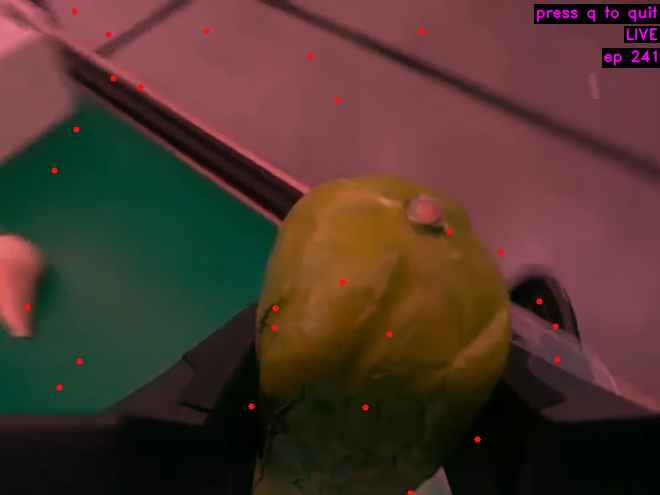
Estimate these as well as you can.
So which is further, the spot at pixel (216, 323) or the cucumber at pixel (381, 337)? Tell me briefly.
That would be the spot at pixel (216, 323).
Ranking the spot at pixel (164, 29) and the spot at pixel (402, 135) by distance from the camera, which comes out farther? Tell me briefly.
The spot at pixel (164, 29) sits farther back.
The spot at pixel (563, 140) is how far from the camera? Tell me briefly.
The spot at pixel (563, 140) sits about 1508 millimeters away.
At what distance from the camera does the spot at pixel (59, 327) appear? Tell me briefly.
289 millimeters.
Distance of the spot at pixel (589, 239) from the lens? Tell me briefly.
That's 1316 millimeters.
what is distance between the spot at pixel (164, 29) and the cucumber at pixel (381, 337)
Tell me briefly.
My estimate is 1992 millimeters.
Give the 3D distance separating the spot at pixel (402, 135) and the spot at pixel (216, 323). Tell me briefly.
~1299 millimeters
